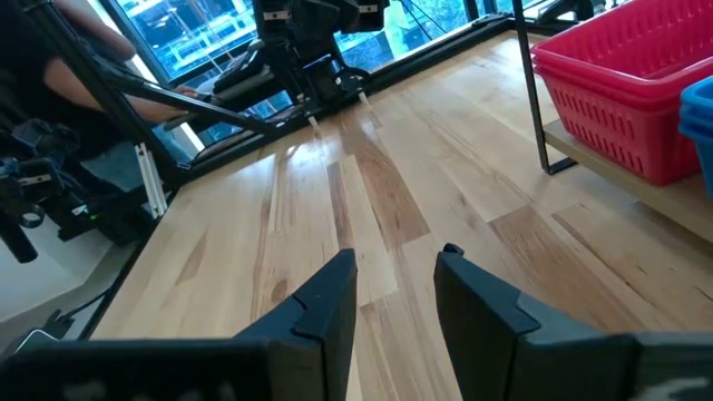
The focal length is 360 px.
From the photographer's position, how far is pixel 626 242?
0.245 metres

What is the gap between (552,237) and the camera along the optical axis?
0.271m

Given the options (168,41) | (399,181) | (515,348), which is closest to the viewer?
(515,348)

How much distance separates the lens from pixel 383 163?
466 millimetres

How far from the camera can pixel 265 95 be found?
42.53 inches

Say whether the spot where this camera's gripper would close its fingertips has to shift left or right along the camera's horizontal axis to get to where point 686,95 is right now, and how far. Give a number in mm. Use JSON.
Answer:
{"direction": "right", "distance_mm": 114}

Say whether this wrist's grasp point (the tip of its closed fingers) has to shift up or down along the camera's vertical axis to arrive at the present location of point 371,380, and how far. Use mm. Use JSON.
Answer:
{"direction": "down", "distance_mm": 99}

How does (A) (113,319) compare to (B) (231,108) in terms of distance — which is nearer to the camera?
(A) (113,319)

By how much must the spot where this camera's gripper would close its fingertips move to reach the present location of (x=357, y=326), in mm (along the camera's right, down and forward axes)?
(-15, 77, 168)

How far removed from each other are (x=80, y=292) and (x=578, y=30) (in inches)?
138.66

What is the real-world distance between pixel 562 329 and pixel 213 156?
0.799 metres

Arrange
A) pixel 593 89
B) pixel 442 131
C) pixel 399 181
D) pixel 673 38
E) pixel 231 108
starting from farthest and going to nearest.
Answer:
1. pixel 231 108
2. pixel 442 131
3. pixel 399 181
4. pixel 673 38
5. pixel 593 89

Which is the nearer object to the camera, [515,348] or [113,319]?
[515,348]

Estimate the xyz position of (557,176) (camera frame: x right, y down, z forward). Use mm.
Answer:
(172, -23, 319)

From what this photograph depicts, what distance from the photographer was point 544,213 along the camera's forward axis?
0.957 feet

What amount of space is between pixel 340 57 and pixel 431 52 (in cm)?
18.0

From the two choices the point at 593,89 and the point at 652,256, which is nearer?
the point at 593,89

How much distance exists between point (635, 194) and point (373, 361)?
20.1 cm

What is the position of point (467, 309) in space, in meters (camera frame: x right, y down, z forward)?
(0.023, 0.023, 0.080)

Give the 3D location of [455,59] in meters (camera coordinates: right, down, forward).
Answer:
(0.173, -0.270, 0.679)

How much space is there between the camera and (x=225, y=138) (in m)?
0.821

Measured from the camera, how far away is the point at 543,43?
243 millimetres

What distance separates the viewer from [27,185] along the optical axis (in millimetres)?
615

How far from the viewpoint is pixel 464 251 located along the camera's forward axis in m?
0.294

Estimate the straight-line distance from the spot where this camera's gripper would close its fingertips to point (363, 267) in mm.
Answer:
221

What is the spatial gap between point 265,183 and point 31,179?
0.415m

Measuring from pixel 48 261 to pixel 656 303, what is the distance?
366.1 centimetres
